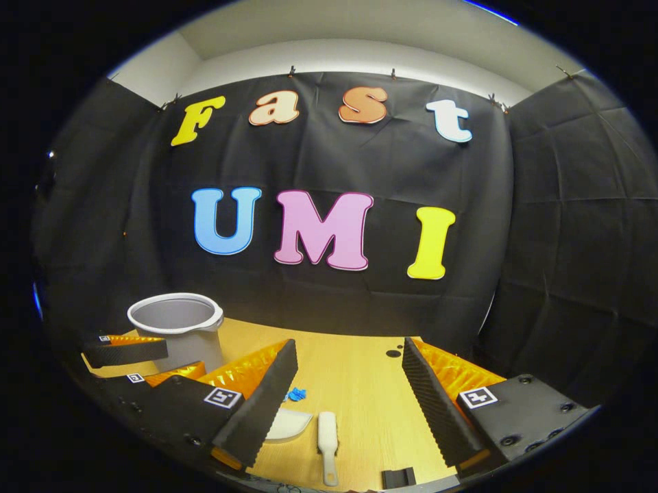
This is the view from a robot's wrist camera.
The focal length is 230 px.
**Compute the depth of the surface at (467,153) in camera coordinates.
A: 664 millimeters
B: 460 millimeters**
A

**Find the depth of the surface at (227,382).
A: 73 millimeters
B: 47 millimeters
C: 20 millimeters
D: 30 millimeters**
A

**Any idea how far the surface at (289,145) is from the surface at (467,153)?
A: 1248 millimeters
B: 686 millimeters**
B

**Work out how far the surface at (355,283) is from the camera's viewpoint.
A: 548 millimeters
B: 387 millimeters
C: 775 millimeters**
C

**Let me check the distance from the surface at (478,187) to the surface at (305,215).
A: 330 millimeters
B: 667 millimeters**
B

